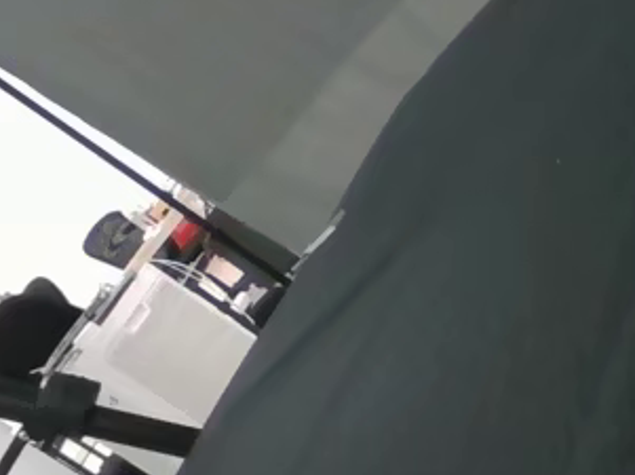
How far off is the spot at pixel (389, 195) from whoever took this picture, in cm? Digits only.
72.1

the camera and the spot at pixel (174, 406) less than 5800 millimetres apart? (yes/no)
yes

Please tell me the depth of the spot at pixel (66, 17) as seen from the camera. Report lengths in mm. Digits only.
2138

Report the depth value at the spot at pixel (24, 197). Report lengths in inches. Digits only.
239.3

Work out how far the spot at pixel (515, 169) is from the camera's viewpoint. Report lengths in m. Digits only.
0.490

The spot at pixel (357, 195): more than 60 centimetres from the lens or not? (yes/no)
yes

